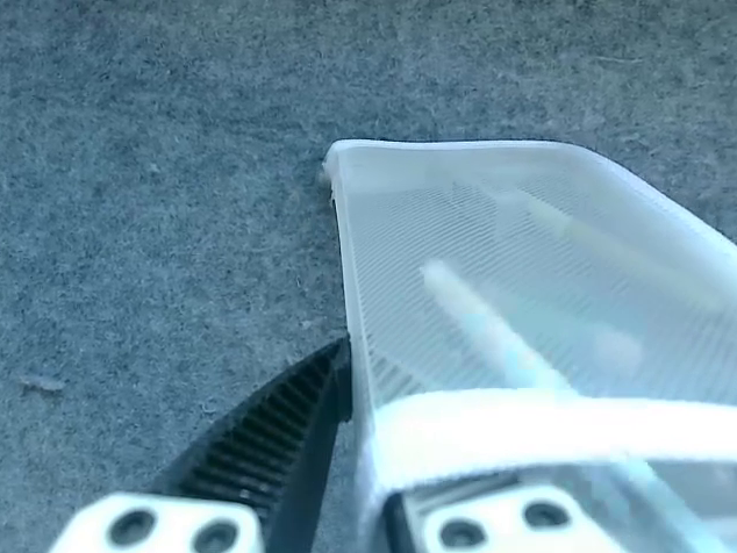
**Question:** Is the distance from the camera to the spot at pixel 90,371 smaller than the distance from the camera to the spot at pixel 521,467? Reply YES or NO.
**Answer:** NO.

**Question:** Looking at this photo, what's the depth of the spot at pixel 216,36?
**Answer:** 0.284m.

**Question:** Looking at this photo, what's the depth of the spot at pixel 615,328?
**Answer:** 0.230m.

**Question:** Work out how far the spot at pixel 40,62 is from the camera's viewpoint.
**Answer:** 0.286m.

**Question:** How far does the spot at pixel 615,328 sit from the spot at pixel 90,371?
**Answer:** 0.258m.

